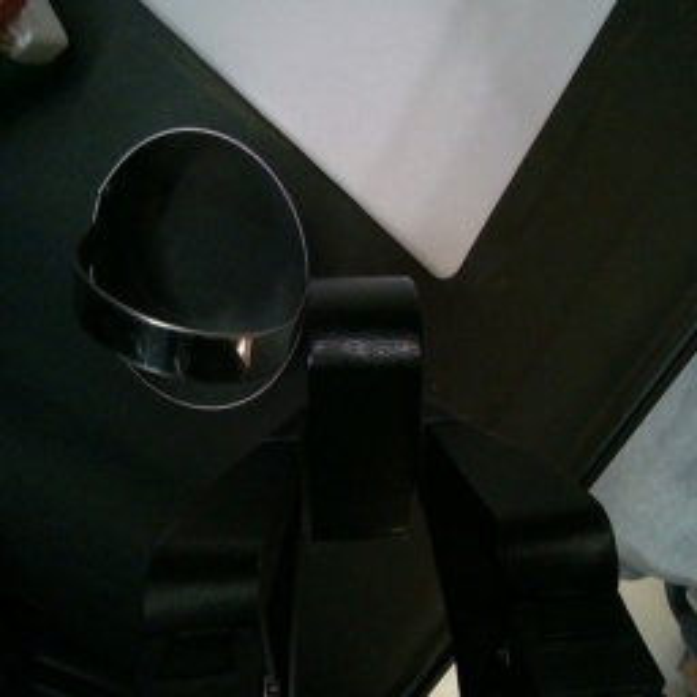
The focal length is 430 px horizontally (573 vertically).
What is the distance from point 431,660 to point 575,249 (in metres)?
0.189

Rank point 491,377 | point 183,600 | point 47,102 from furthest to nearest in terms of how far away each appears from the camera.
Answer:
point 491,377 > point 47,102 > point 183,600

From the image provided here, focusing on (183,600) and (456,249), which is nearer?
(183,600)

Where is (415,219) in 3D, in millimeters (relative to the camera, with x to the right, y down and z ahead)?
(26, -39, 169)

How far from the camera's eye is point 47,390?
0.185 metres

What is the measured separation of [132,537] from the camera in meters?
0.213

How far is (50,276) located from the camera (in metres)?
0.170

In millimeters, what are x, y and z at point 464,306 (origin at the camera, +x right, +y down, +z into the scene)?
(49, -15, 183)

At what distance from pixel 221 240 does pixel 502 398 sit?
0.135 meters

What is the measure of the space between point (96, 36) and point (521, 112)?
0.152 meters

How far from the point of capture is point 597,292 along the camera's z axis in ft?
0.605

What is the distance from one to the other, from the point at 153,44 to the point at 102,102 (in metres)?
0.025

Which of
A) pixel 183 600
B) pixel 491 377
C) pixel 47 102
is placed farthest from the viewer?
pixel 491 377

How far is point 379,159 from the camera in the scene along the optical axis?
161 millimetres

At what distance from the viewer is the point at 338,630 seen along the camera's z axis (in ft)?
0.793

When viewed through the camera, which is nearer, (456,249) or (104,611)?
(456,249)

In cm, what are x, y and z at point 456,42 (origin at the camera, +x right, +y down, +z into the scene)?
(3.7, -8.2, 14.9)

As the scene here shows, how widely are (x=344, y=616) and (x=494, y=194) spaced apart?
7.20 inches

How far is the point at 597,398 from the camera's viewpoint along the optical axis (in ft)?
0.662

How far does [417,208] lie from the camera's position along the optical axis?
16.8 centimetres

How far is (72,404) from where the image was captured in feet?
0.617

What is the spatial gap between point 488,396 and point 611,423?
64 millimetres
